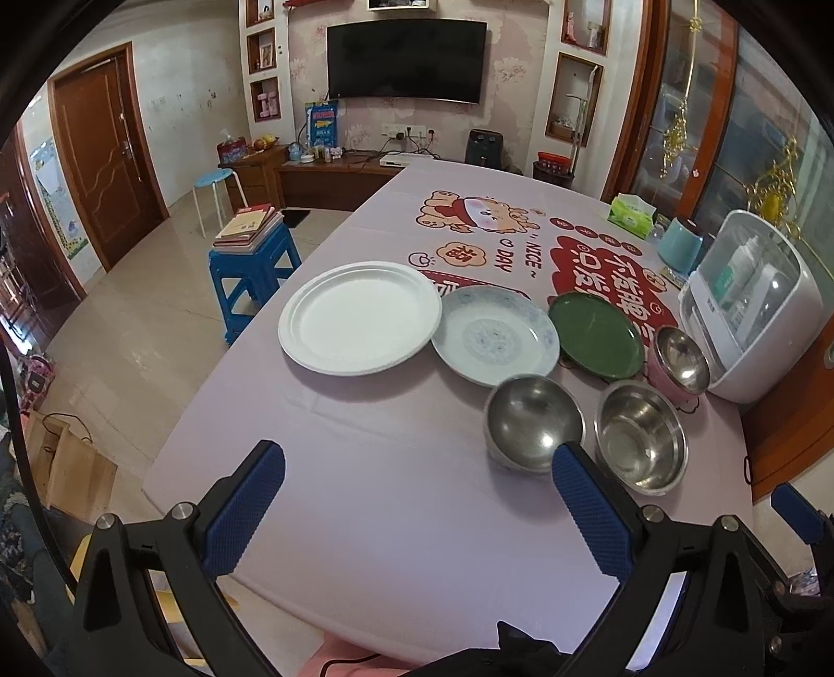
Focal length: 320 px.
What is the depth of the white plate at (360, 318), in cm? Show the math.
Actual span ≈ 22.7 cm
Opposite edges: (278, 336), (441, 301)
Span in the image = √((441 - 278)² + (336 - 301)²) = 167 px
Depth = focal length × actual span / span in the image = 320 × 22.7 / 167 = 43.5 cm
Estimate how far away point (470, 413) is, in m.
0.37
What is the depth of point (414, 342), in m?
0.40
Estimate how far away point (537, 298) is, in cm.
50.0
